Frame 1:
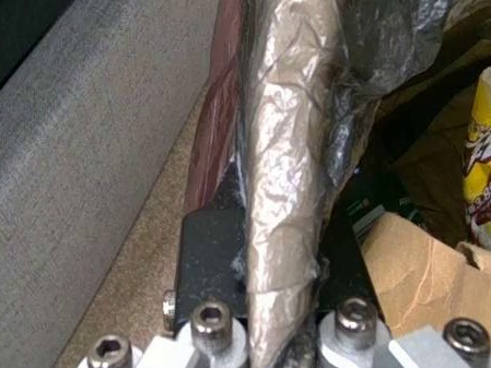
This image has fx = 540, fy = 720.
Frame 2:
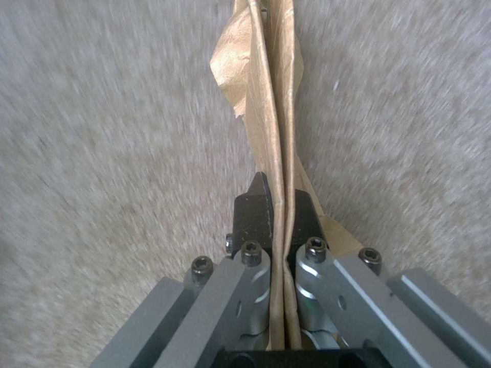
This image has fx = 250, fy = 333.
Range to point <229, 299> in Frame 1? Depth: 4.3 inches.
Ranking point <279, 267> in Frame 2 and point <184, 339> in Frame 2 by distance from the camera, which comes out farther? point <279, 267> in Frame 2
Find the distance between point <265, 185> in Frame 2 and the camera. The depth is 4.9 inches.
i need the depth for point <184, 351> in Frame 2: Close to 2.3 inches.
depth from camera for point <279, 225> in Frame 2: Close to 4.0 inches.
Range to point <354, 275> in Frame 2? Approximately 2.9 inches.
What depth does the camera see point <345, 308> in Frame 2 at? Its depth is about 3.0 inches.
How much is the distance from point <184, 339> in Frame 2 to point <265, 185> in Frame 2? About 2.9 inches, straight-line.
